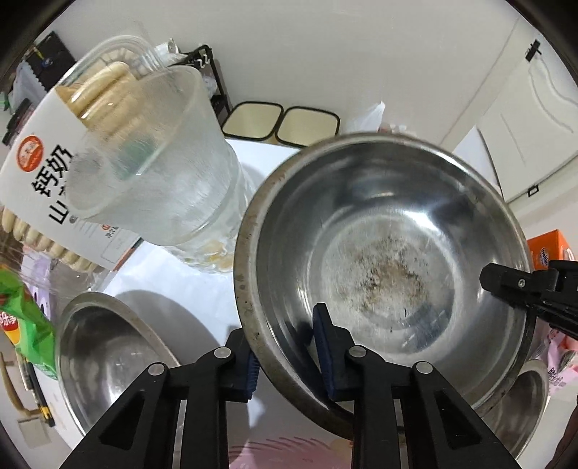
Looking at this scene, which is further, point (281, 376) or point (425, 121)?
point (425, 121)

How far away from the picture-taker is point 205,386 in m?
0.06

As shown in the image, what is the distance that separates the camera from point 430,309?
13.1 centimetres

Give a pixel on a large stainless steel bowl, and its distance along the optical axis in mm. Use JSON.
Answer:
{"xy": [390, 267], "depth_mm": 143}

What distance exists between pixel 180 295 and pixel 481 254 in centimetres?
23.3

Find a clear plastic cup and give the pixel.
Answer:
[145,177]

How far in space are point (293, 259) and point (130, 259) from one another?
0.15m

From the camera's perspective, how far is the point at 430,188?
135mm

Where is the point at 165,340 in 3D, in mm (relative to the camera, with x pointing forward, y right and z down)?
(147, -100, 70)

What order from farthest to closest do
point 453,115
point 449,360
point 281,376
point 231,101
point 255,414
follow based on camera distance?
point 231,101
point 453,115
point 255,414
point 449,360
point 281,376

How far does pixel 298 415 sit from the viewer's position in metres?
0.14

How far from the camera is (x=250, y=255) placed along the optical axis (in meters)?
0.10

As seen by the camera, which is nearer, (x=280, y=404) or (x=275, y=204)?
(x=275, y=204)

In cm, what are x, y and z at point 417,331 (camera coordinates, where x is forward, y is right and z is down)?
(12.7, 8.7, 5.3)

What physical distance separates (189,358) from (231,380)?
0.10 meters

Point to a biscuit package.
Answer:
[40,170]

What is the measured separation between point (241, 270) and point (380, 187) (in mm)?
112

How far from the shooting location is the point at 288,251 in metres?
0.13

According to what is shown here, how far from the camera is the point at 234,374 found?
0.07 m

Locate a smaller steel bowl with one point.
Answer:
(105, 357)

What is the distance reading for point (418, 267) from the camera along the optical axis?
0.462 ft
